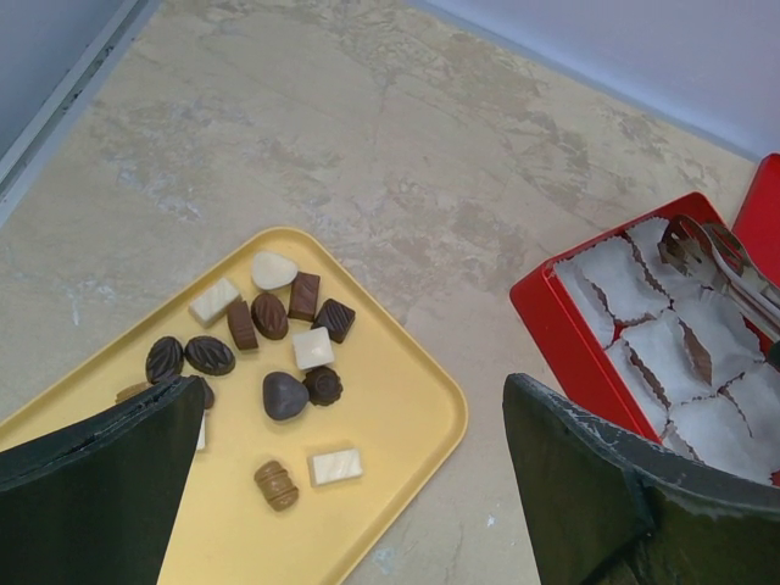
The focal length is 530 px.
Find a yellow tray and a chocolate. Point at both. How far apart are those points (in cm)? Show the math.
Yellow tray: at (397, 417), depth ~ 39.3 cm
Chocolate: at (207, 352), depth ~ 36.1 cm
Gap across the image ~ 14.2 cm
Depth gap = 39.3 - 36.1 = 3.2 cm
Total distance = sqrt(gap across the image**2 + depth gap**2) = sqrt(14.2**2 + 3.2**2) = 14.6 cm
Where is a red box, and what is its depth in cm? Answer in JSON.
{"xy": [569, 346], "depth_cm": 41.2}
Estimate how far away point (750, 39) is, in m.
0.53
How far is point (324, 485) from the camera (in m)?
0.36
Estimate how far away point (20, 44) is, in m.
0.41
